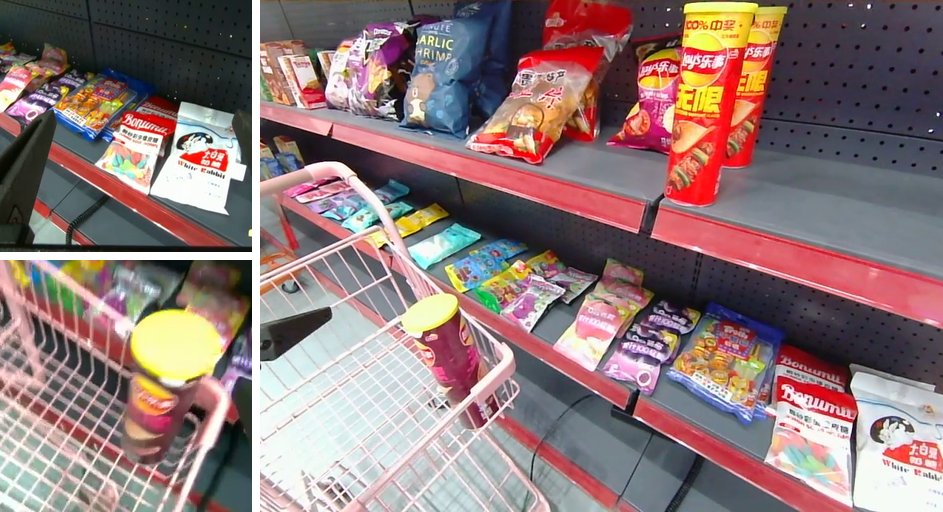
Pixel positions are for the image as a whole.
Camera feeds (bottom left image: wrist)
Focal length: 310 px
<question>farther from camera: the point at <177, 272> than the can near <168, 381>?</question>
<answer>Yes</answer>
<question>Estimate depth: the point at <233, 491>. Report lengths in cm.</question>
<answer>I'd say 95.2cm.</answer>
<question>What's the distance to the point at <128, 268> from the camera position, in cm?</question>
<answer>72.6cm, roughly.</answer>
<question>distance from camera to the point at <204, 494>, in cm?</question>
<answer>About 92.9cm from the camera.</answer>
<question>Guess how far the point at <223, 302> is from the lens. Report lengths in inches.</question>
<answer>I'd say 28.5in.</answer>
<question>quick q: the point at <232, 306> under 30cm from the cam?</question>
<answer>No</answer>
